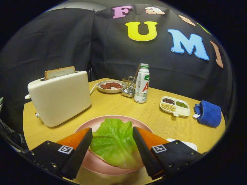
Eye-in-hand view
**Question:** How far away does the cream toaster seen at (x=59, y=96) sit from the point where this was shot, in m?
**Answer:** 0.193 m

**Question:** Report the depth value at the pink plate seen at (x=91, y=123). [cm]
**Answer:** 21.3 cm

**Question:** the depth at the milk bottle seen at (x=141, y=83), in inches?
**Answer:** 13.8 in

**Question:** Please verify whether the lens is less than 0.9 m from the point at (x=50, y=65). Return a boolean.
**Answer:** True

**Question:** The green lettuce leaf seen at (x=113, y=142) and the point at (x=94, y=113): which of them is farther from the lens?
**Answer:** The point at (x=94, y=113)

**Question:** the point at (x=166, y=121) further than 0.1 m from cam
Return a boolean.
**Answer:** True

